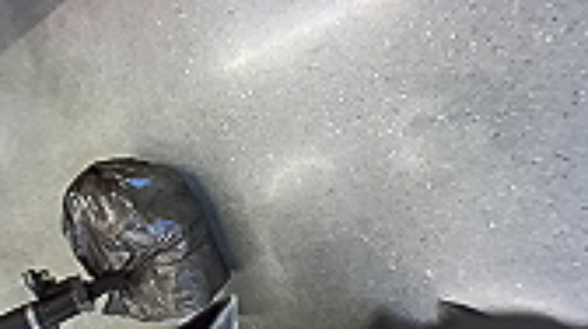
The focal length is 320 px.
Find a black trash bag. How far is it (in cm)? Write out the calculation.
Location: (138, 232)
Opposite edges: (87, 269), (202, 209)
Size in the image = √((202 - 87)² + (269 - 209)²) = 130 px
True size ≈ 25.2 cm
Distance = focal length × true size / size in the image = 320 × 25.2 / 130 = 62.0 cm
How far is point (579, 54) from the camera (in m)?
0.39
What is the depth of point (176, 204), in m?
0.63
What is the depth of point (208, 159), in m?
0.66
